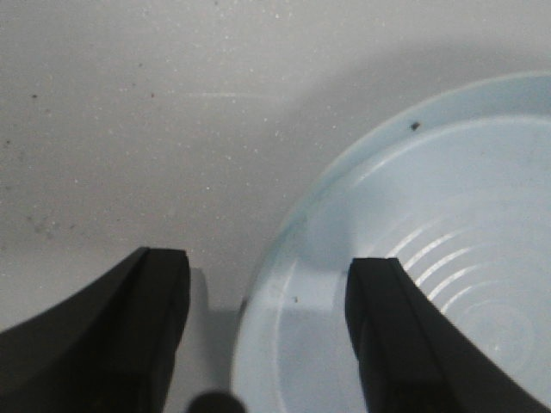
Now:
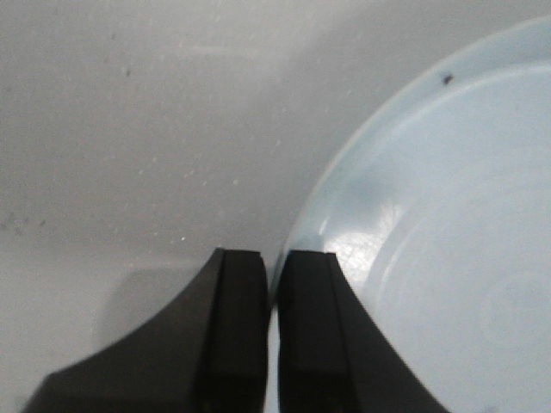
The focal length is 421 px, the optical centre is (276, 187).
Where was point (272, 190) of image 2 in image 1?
[286, 199]
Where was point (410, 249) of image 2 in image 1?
[415, 255]
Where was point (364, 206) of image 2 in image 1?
[371, 213]
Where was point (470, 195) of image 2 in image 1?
[470, 204]
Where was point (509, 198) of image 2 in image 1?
[506, 206]
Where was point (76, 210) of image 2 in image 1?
[108, 217]
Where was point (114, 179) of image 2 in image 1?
[143, 189]
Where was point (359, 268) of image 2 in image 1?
hidden
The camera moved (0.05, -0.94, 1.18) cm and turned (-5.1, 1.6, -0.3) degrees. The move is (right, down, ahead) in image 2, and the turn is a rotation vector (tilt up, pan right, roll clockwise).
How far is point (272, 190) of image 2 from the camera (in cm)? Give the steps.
Same point in image 1: (286, 199)
Lens distortion: small
With the camera's turn undone = (286, 199) rotated by (5.1, -1.6, 0.3) degrees = (274, 162)
Disparity in y = 162 − 190 = -28 px
Pixels from centre = 162 − 187 = -25 px
Depth = (focal length × move down − pixels from centre × move ahead) / disparity = (421 × (-0.94) − (-25) × 1.18) / (-28) = (-395.74 − (-29.5)) / (-28) = -366.24 / (-28) = 13.1 cm
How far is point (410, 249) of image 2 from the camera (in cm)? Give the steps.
Same point in image 1: (415, 255)
Lens distortion: small
With the camera's turn undone = (415, 255) rotated by (5.1, -1.6, 0.3) degrees = (400, 217)
Disparity in y = 217 − 249 = -32 px
Pixels from centre = 217 − 187 = 30 px
Depth = (focal length × move down − pixels from centre × move ahead) / disparity = (421 × (-0.94) − 30 × 1.18) / (-32) = (-395.74 − 35.4) / (-32) = -431.14 / (-32) = 13.5 cm
